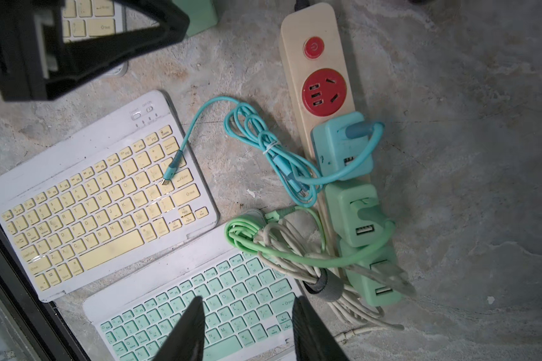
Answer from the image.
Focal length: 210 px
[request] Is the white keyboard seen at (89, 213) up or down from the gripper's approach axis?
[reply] down
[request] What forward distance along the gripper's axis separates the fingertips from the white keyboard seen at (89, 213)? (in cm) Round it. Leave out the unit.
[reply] 15
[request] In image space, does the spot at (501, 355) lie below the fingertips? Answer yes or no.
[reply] yes
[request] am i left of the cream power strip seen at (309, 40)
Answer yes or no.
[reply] yes
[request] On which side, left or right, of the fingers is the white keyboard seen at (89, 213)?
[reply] left
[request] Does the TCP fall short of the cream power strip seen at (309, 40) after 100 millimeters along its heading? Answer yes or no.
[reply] yes
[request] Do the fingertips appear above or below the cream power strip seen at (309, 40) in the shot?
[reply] below
